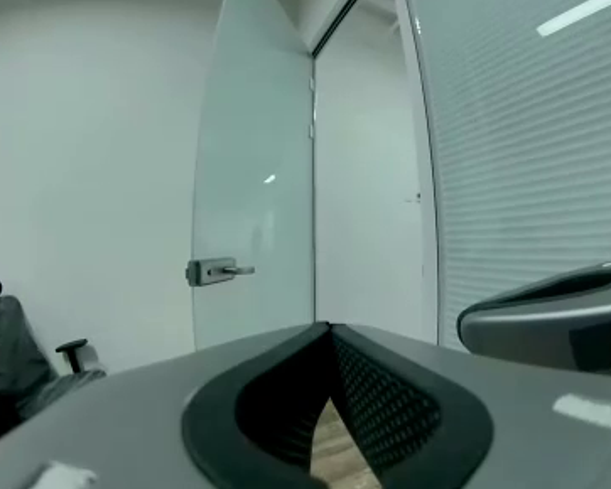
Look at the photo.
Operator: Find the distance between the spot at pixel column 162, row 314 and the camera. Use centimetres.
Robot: 142.2 centimetres
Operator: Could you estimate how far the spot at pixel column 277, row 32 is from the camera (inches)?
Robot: 38.7 inches
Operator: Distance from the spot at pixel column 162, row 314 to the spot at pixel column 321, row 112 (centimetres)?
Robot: 149.8 centimetres
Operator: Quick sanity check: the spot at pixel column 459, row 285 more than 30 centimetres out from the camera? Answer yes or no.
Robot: yes
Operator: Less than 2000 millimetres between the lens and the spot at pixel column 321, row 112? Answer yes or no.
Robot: yes
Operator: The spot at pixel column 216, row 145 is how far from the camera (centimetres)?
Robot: 71.4 centimetres
